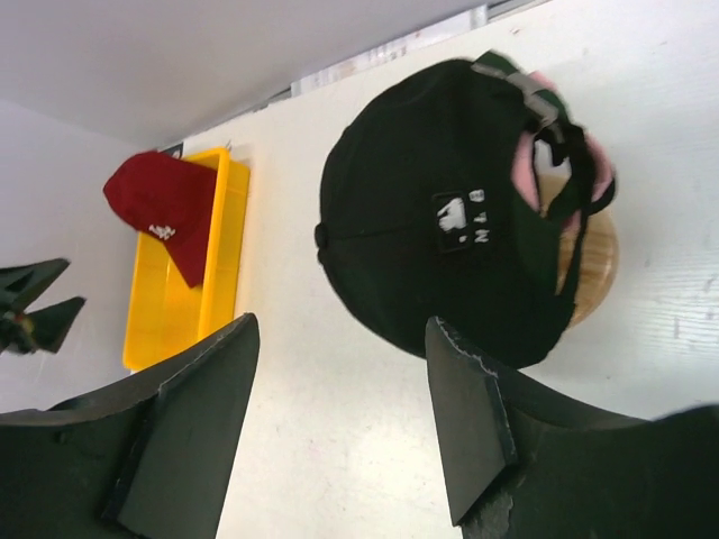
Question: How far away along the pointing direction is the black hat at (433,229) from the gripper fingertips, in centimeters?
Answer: It's 7.8 centimeters.

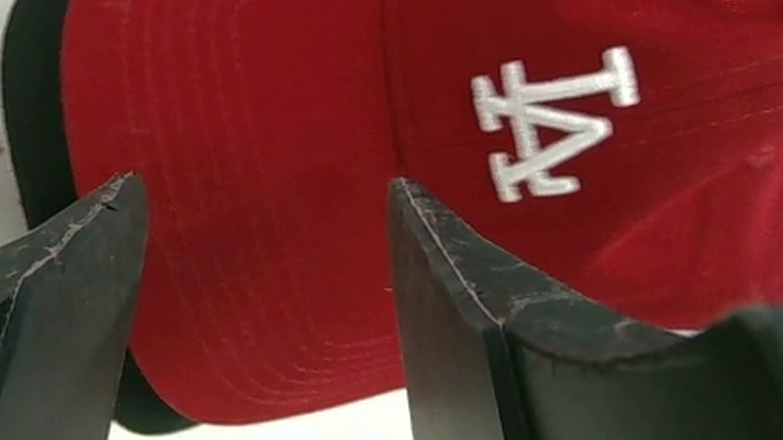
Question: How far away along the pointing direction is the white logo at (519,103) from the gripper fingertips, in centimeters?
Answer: It's 2.7 centimeters.

